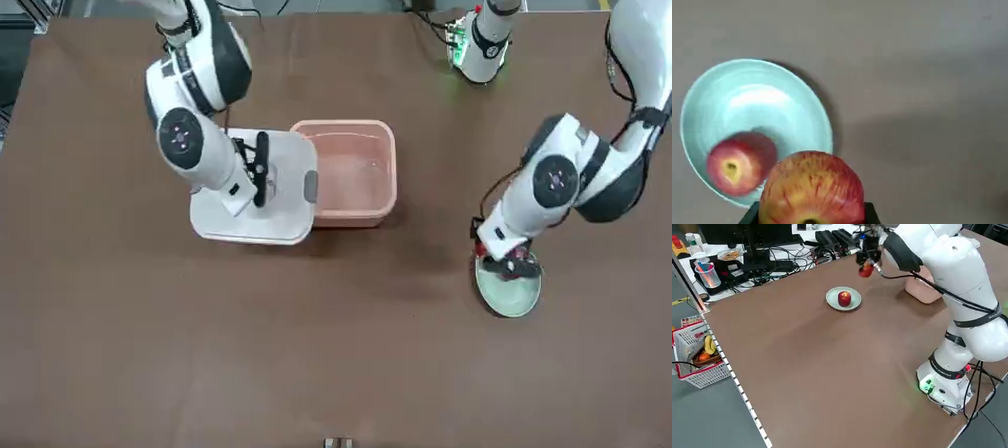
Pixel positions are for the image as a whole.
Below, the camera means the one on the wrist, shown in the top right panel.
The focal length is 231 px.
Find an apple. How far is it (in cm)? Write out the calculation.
Position in the image: (811, 211)
Edges: (759, 213), (864, 213)
Size in the image = 864 - 759 = 105 px
Actual size: about 5.8 cm
Distance = focal length * actual size / size in the image = 231 * 5.8 / 105 = 12.8 cm
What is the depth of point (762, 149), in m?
0.283
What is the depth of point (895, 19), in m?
0.262
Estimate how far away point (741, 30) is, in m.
0.284
